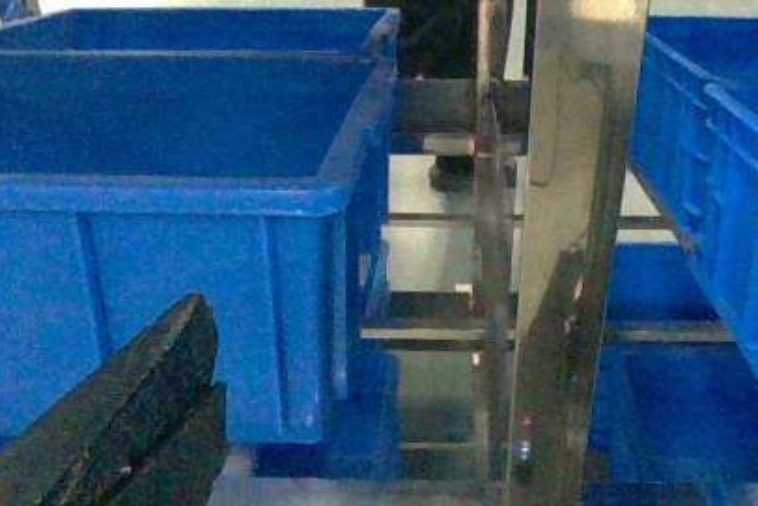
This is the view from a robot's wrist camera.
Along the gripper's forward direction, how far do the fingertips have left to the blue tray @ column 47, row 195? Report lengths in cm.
About 24.4 cm.
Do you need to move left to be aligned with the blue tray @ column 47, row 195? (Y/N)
Y
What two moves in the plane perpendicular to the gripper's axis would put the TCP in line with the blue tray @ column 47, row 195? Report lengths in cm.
22.0 cm left; 14.3 cm down.
